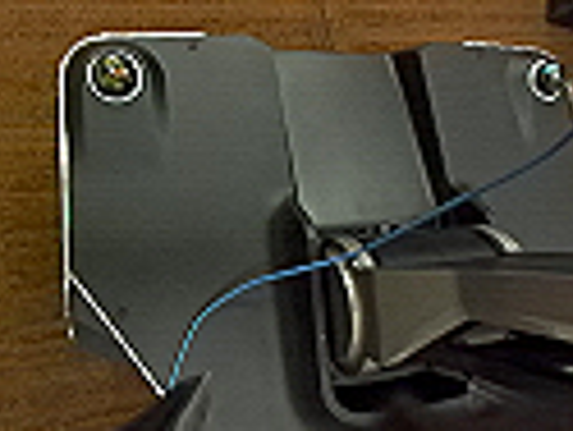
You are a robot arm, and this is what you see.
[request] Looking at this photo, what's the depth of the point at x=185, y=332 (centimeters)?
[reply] Depth: 38.9cm.
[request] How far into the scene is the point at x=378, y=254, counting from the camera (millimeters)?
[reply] Roughly 359mm from the viewpoint.
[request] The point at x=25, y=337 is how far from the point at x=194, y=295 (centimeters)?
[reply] Looks like 38.7cm.
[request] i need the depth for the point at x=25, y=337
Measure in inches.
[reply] Looks like 24.0in.
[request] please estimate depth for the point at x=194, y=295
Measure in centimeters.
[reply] It's about 39.8cm away.
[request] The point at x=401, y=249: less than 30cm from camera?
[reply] nope
